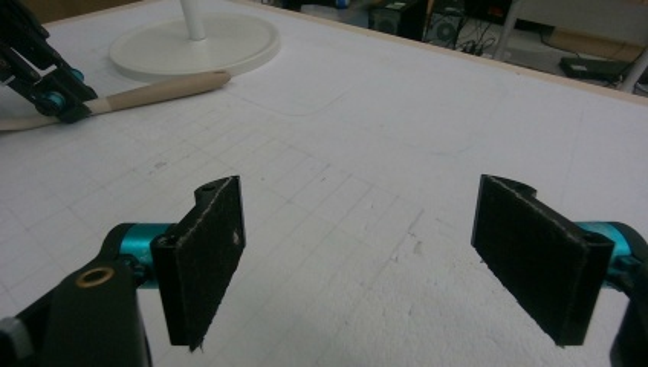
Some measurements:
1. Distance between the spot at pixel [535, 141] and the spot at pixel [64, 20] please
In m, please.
approx. 0.658 m
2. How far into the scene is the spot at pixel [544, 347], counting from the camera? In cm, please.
approx. 15.6 cm
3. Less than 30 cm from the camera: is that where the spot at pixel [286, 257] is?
yes
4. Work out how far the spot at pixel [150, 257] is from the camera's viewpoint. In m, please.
approx. 0.073 m
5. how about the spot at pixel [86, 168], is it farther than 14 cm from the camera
yes
